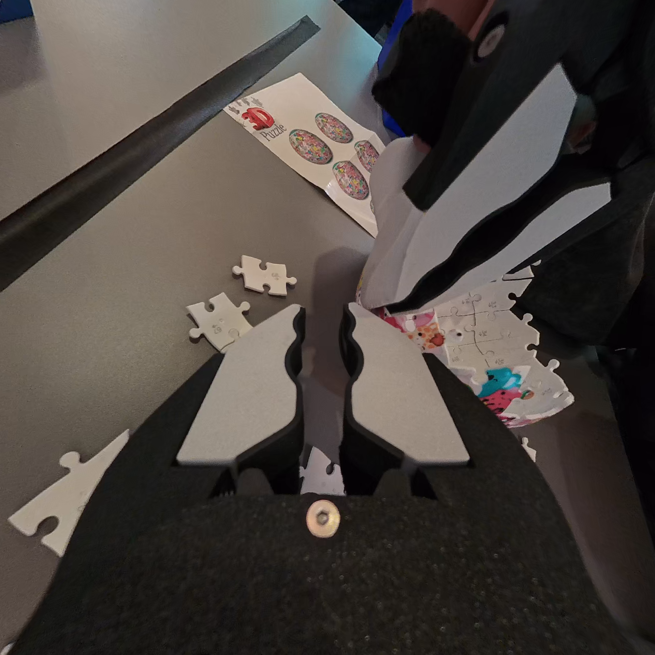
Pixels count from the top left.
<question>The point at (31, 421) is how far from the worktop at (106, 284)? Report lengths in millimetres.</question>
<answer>68 millimetres</answer>
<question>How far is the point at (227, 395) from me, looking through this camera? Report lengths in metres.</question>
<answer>0.078 metres</answer>
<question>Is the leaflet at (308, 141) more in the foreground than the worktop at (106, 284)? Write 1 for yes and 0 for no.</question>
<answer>0</answer>
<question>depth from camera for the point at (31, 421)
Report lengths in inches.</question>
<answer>4.3 inches</answer>
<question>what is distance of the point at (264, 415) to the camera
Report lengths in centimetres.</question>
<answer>7.3 centimetres</answer>
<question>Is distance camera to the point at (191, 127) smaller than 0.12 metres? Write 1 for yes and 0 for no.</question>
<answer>0</answer>
